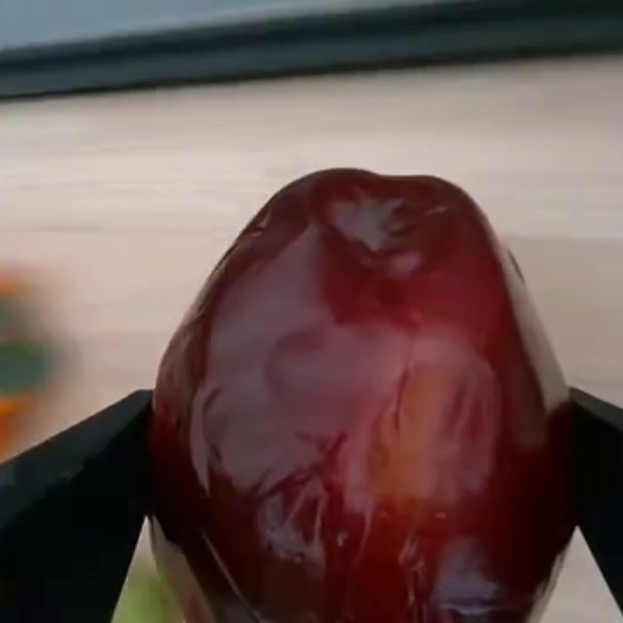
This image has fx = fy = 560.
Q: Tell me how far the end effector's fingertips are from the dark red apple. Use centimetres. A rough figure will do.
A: Around 4 centimetres
